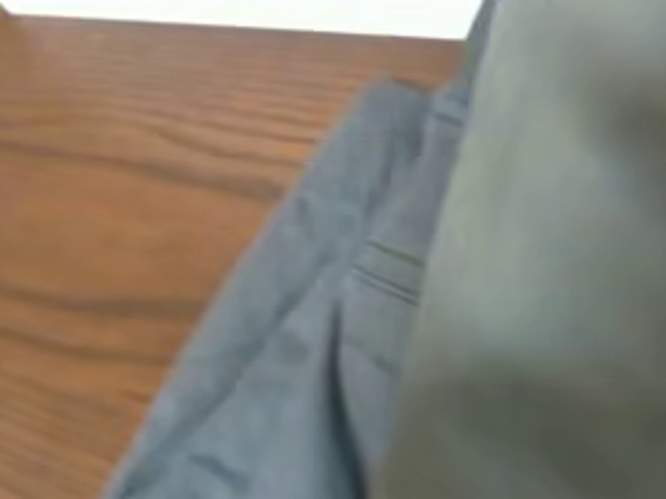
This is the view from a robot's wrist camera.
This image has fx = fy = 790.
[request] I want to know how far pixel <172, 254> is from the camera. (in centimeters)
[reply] 29.3 centimeters from the camera.
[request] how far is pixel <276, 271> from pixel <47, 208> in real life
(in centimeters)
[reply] ~11.8 centimeters
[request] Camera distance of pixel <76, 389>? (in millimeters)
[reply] The depth is 279 millimeters.
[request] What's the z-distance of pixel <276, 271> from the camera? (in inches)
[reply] That's 10.5 inches.
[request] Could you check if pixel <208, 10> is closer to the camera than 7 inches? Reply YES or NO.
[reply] NO
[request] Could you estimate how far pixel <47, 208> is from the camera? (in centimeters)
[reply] About 32.8 centimeters from the camera.
